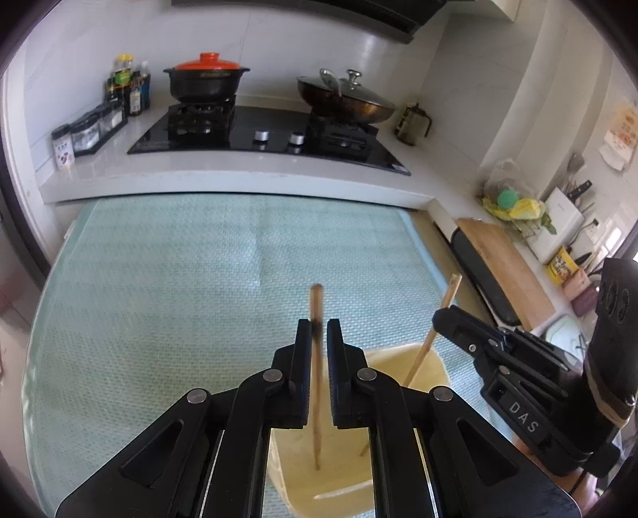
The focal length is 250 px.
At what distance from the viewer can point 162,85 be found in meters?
0.610

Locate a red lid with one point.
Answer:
[209, 63]

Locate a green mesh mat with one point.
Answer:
(179, 279)

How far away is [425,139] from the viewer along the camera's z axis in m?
0.881

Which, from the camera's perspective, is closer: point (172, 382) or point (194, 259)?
point (172, 382)

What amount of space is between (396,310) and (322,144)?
480 millimetres

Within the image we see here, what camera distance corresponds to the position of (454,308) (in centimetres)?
15.4

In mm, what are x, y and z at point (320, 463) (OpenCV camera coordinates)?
(3, 217, 204)

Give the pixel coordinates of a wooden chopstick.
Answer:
(316,303)

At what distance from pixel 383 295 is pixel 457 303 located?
0.603 feet

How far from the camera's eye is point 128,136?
46.4 cm

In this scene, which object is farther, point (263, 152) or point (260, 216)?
point (263, 152)

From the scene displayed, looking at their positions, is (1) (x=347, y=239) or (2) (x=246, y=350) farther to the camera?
(1) (x=347, y=239)

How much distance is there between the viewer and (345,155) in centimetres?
60.1

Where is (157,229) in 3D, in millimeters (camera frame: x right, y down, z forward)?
(-282, -61, 368)

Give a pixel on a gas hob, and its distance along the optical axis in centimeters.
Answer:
(263,135), 52.3 centimeters

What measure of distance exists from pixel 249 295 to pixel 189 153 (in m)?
0.360

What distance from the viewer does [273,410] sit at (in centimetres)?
6.5

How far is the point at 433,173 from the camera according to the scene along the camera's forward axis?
2.426 ft

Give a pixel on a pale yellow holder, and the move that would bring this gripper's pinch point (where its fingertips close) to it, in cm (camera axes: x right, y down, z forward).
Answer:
[430, 364], offset (10.6, 5.9, 6.8)

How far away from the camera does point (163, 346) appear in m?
0.255

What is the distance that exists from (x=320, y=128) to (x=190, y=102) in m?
0.393

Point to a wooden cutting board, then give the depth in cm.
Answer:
[506, 263], 45.3 cm
